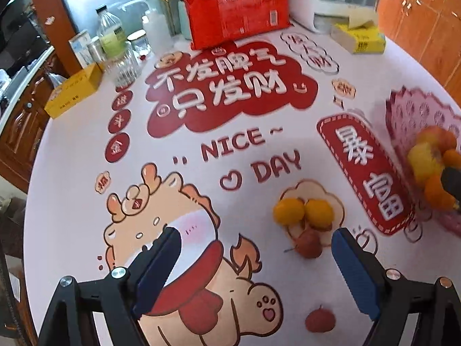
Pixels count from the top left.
open gripper how much for the small reddish fruit at (308,244) in cm? Roughly is fine. Say it as you would aloud. -> Three centimetres
Please identify which of the tabletop at (84,161) and the small reddish fruit at (308,244) is nearest the camera. -> The small reddish fruit
